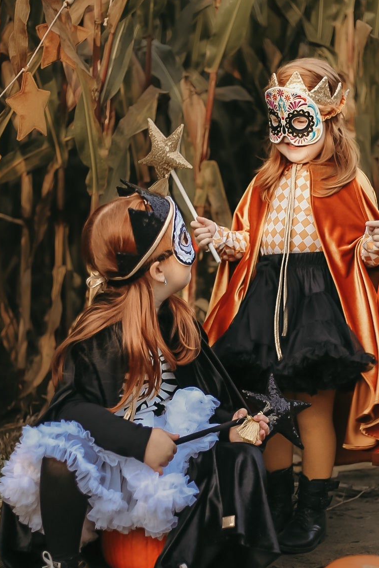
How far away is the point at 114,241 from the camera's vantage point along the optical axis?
231 cm

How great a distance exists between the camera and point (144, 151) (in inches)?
138

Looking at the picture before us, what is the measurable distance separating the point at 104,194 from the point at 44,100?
1.36 ft

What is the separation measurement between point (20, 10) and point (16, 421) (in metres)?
1.53

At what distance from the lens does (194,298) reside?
3349 millimetres

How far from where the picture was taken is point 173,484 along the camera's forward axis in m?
2.18

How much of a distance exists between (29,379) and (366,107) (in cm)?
171

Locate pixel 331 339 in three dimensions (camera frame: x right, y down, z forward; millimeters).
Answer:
(410, 161, 2590)

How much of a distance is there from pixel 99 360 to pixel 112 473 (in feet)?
0.93

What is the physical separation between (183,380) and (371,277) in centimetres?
71

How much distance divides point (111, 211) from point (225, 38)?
1.09 metres

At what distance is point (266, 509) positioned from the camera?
2220 mm

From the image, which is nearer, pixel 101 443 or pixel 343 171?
pixel 101 443

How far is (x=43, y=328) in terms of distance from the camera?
3.88 metres

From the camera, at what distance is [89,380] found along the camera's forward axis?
2276mm

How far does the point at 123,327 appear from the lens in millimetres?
2287

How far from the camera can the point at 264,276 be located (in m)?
2.82

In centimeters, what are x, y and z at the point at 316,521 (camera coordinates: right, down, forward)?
(39, 73, 274)

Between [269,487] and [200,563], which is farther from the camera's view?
[269,487]

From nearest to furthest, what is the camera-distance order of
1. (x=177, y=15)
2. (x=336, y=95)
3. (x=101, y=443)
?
(x=101, y=443) < (x=336, y=95) < (x=177, y=15)

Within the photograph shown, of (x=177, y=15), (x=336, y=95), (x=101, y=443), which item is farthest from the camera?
(x=177, y=15)

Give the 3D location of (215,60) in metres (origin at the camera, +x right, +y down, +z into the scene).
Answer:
(0.09, -0.77, 3.16)

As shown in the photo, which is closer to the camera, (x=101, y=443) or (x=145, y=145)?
(x=101, y=443)
